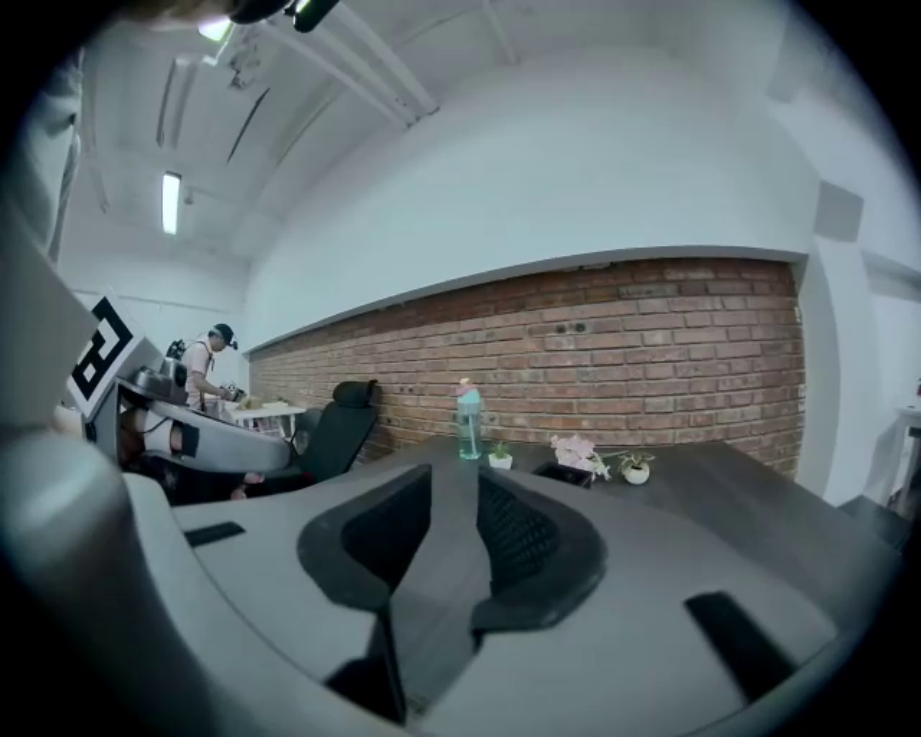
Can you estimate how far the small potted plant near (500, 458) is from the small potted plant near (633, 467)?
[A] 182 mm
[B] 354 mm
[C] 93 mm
[B]
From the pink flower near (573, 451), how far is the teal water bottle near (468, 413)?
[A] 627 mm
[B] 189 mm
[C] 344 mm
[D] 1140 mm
[C]
